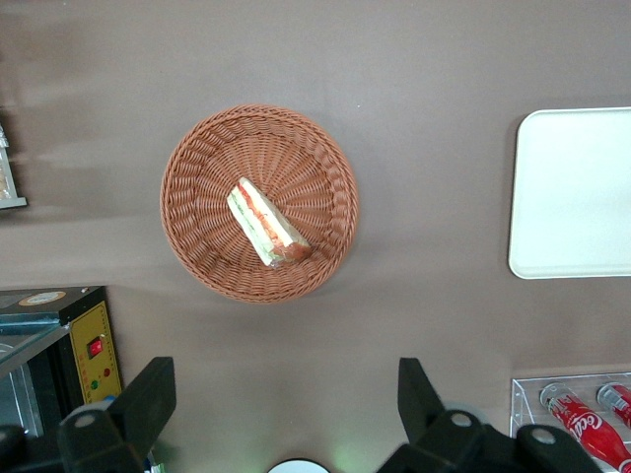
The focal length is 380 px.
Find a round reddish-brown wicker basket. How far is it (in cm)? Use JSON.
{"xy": [197, 177], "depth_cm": 59.2}
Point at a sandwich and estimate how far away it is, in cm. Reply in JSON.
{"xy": [266, 225], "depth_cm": 52.1}
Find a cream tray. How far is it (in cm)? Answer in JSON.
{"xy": [577, 192], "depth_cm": 59.8}
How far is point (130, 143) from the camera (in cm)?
59.5
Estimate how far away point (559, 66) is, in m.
0.564
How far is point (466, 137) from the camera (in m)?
0.587
